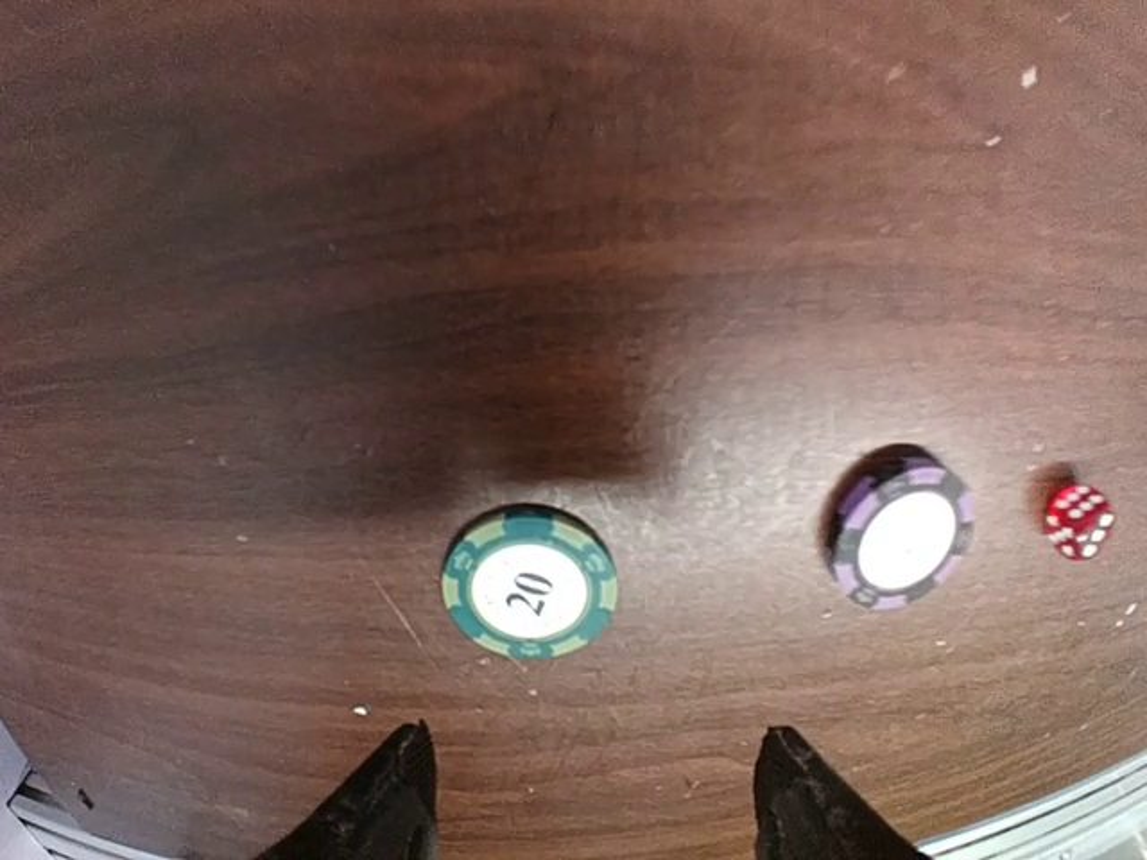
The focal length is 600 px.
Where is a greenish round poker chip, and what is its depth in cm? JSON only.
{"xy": [531, 574], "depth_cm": 13.2}
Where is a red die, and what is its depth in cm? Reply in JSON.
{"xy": [1081, 518], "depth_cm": 12.6}
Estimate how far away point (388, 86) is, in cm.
9.4
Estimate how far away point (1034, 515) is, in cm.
13.9
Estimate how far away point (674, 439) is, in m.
0.124
